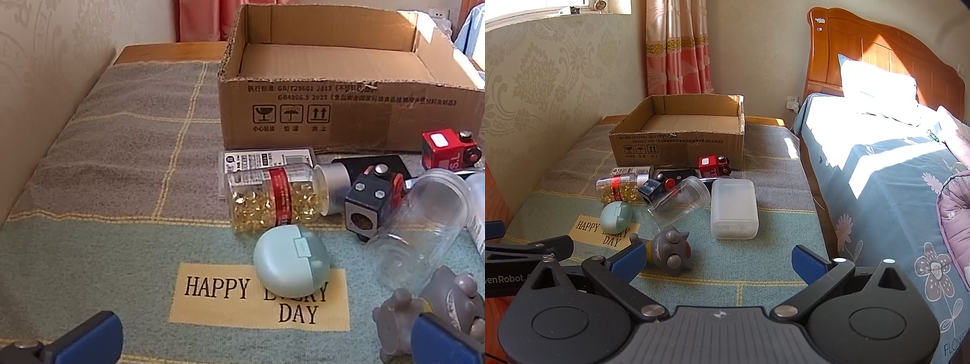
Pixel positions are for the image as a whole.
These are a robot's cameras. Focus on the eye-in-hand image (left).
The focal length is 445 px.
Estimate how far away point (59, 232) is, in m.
0.340
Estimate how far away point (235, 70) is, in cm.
45.8
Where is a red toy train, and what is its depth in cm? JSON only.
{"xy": [450, 151], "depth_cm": 35.1}
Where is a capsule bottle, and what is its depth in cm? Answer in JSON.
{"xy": [279, 195], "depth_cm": 31.9}
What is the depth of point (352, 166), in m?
0.392
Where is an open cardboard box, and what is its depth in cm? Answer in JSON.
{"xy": [350, 109], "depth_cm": 38.3}
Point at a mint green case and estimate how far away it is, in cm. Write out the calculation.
Position in the image: (291, 261)
Edge pixels: (253, 262), (330, 262)
Size in pixels = 330 - 253 = 77 px
True size ≈ 5.3 cm
Distance = focal length * true size / size in pixels = 445 * 5.3 / 77 = 30.6 cm
